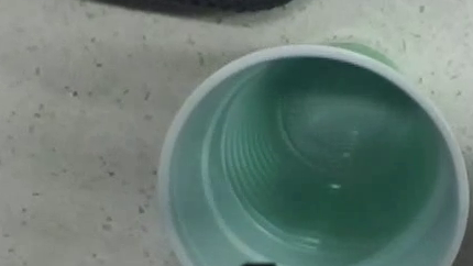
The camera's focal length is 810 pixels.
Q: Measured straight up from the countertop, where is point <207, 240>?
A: 103 mm
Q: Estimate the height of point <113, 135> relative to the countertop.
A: 0 mm
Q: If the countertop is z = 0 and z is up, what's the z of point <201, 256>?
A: 111 mm
